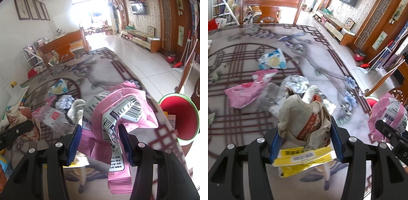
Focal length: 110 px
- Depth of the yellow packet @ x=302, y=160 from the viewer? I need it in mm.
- 175 millimetres.
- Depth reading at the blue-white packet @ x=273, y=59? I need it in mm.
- 298 millimetres.
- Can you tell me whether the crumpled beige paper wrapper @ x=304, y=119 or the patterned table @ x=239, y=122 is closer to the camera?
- The crumpled beige paper wrapper.
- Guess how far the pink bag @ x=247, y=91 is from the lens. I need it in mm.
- 218 millimetres.
